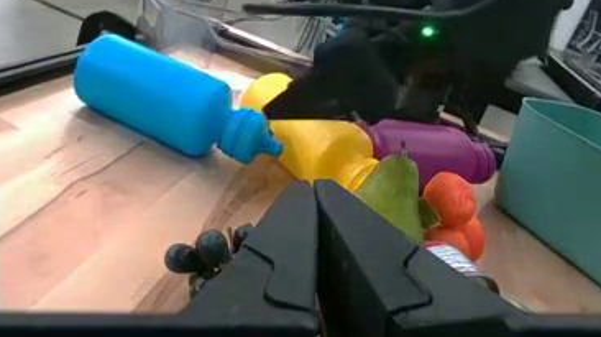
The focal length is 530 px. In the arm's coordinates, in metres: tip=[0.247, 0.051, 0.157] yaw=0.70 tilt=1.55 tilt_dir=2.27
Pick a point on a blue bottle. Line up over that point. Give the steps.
Blue bottle: pixel (138, 86)
Spot straight below the gripper: below the image
Gap right in the image ≈ -0.091 m
Gap up in the image ≈ 0.350 m
Image right, in the arm's axes = (cos(yaw), sin(yaw)) = (cos(0.70), sin(0.70)) = (0.765, 0.644)
Image up, in the arm's axes = (-sin(yaw), cos(yaw)) = (-0.644, 0.765)
Move = gap right · image right + gap up · image up = -0.091 · (0.765, 0.644) + 0.350 · (-0.644, 0.765) = (-0.295, 0.209) m
Target = tip + move = (0.247, 0.051) + (-0.295, 0.209) = (-0.048, 0.260) m
Distance to move = √((-0.295)² + 0.209²) = 0.362 m
Lined up before the move (within 0.02 m)? 0.362 ≥ 0.02, so no
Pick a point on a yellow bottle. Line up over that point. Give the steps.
Yellow bottle: pixel (329, 150)
Spot straight below the gripper: below the image
Gap right in the image ≈ 0.084 m
Gap up in the image ≈ 0.325 m
Image right, in the arm's axes = (cos(yaw), sin(yaw)) = (cos(0.70), sin(0.70)) = (0.765, 0.644)
Image up, in the arm's axes = (-sin(yaw), cos(yaw)) = (-0.644, 0.765)
Move = gap right · image right + gap up · image up = 0.084 · (0.765, 0.644) + 0.325 · (-0.644, 0.765) = (-0.145, 0.303) m
Target = tip + move = (0.247, 0.051) + (-0.145, 0.303) = (0.102, 0.354) m
Distance to move = √((-0.145)² + 0.303²) = 0.336 m
Lined up before the move (within 0.02 m)? 0.336 ≥ 0.02, so no
